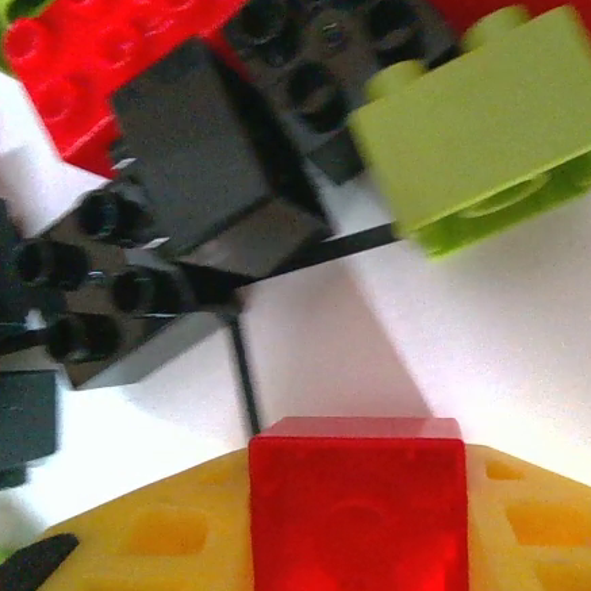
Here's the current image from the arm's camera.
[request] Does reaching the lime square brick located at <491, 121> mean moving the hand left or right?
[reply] right
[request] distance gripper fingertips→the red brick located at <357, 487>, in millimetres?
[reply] 23 mm
